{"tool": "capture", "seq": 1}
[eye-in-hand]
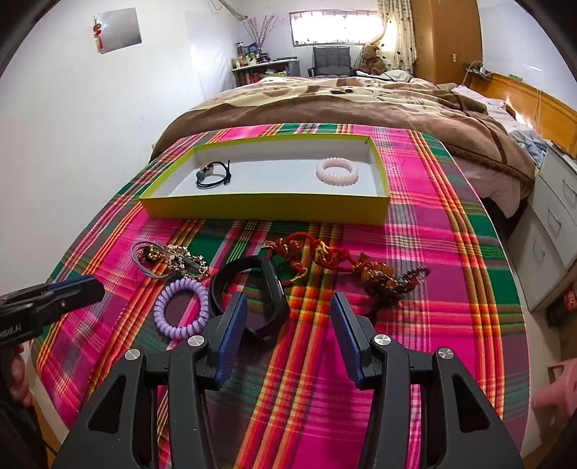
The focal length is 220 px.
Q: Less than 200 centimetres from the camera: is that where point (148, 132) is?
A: Yes.
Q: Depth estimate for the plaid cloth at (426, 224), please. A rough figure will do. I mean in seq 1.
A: 18 centimetres.
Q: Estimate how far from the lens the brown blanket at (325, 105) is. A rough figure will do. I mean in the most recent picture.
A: 72 centimetres.
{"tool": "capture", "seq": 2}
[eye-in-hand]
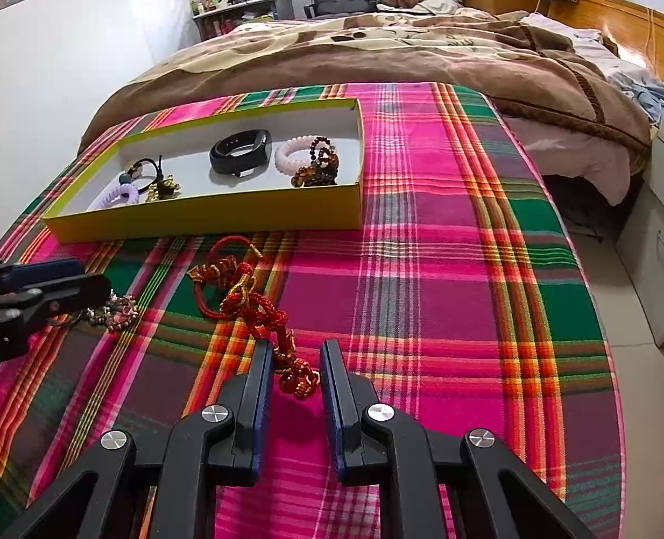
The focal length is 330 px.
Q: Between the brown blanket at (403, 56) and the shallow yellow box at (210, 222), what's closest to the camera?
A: The shallow yellow box.
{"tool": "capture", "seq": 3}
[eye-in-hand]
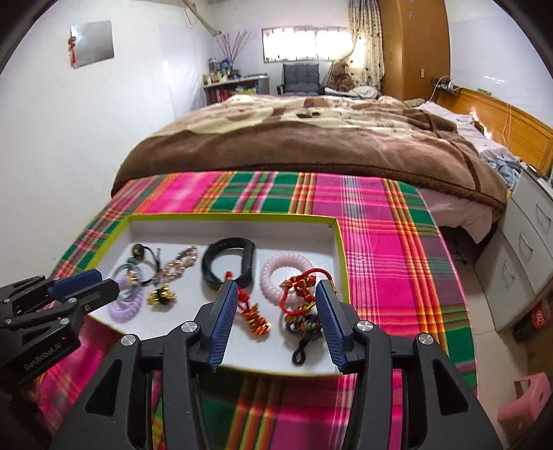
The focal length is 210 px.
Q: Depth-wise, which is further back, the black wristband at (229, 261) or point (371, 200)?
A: Point (371, 200).
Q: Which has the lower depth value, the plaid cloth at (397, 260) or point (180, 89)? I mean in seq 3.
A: The plaid cloth at (397, 260).
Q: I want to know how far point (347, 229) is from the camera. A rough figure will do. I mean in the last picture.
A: 24 centimetres.
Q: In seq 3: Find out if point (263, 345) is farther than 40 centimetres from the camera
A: No.
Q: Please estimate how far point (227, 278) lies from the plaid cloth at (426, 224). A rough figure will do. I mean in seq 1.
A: 19 centimetres.
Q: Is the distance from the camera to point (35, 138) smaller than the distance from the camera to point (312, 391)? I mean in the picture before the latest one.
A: No.
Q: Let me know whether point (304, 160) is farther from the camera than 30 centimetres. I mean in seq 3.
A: Yes.
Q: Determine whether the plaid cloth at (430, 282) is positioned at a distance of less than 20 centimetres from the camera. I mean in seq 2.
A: Yes.
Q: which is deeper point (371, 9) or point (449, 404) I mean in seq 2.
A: Point (371, 9).
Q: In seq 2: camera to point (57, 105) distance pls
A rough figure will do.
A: 104 centimetres.
